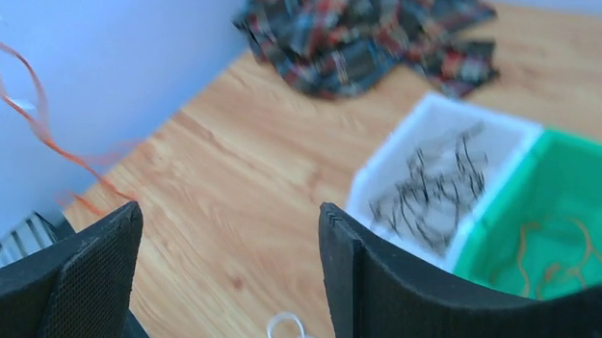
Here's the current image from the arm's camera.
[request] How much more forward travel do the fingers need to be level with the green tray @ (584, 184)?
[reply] 15.4 cm
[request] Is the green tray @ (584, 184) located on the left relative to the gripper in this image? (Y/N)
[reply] N
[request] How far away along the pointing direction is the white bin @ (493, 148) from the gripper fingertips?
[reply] 20.6 cm
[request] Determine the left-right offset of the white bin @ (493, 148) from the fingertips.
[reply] right by 26.3 cm
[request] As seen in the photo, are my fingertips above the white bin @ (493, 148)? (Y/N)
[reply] N
